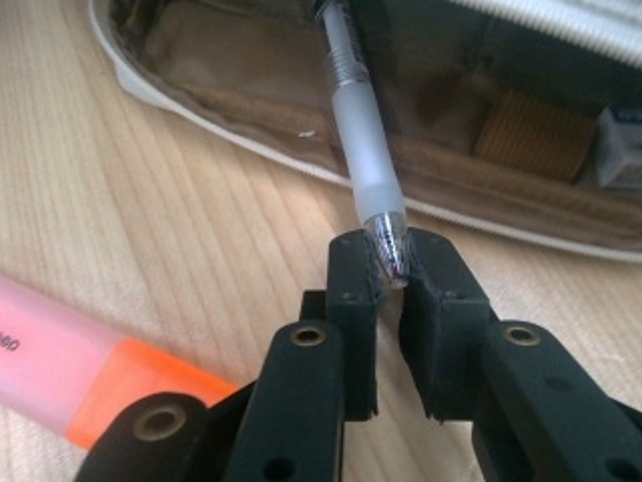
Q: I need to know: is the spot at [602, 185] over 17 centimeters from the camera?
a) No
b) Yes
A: a)
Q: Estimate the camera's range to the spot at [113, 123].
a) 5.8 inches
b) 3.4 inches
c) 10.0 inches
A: a)
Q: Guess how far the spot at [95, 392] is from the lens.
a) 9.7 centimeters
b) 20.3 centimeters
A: a)
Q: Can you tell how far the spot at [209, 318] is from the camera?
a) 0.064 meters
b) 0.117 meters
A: b)
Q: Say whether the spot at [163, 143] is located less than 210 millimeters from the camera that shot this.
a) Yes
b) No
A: a)
